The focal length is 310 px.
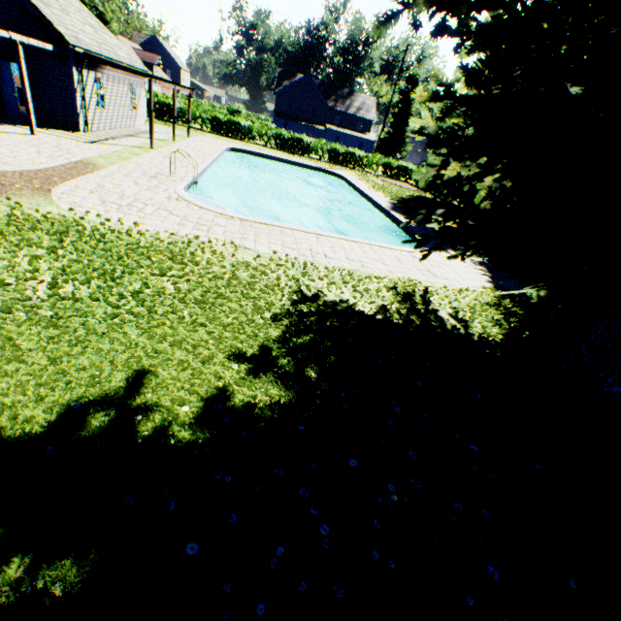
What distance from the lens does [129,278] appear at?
5.27m

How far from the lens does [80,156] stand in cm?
1139

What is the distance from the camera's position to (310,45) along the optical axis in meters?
73.3

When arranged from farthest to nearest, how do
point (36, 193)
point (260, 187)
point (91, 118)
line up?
point (260, 187)
point (91, 118)
point (36, 193)

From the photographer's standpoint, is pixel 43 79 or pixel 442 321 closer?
pixel 442 321

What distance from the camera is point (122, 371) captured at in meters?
3.56

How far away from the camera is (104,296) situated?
470 centimetres

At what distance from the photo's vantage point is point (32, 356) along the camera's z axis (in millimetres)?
3453

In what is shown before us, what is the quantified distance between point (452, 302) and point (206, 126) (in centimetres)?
3325

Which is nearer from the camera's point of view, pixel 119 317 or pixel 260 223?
pixel 119 317

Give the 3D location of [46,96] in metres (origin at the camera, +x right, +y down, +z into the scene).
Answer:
(-12.19, -9.86, 14.31)

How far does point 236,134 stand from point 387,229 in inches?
932

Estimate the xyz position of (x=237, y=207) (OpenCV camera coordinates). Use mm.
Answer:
(-4704, -6635, 19938)

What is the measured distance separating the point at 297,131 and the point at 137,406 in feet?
236

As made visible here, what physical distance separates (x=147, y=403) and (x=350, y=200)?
23.1m

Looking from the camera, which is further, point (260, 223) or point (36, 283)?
point (260, 223)

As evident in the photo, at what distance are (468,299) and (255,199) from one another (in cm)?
1950

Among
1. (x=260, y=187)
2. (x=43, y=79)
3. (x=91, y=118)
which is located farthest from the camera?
(x=260, y=187)

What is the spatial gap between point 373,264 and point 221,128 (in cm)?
3033

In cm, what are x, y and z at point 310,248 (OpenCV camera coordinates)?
(1, -174, 879)

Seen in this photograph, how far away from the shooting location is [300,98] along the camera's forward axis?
6128 centimetres

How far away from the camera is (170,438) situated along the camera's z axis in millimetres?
3033

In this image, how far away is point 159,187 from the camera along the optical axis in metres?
10.4
